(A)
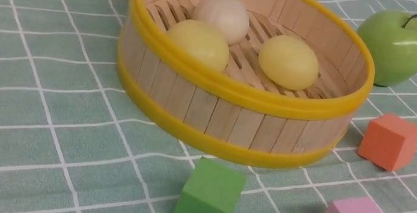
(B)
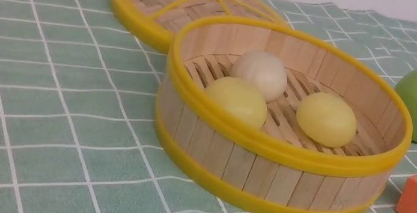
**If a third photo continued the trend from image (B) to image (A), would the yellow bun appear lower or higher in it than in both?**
Higher.

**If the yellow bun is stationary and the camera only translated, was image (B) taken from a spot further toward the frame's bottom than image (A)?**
No.

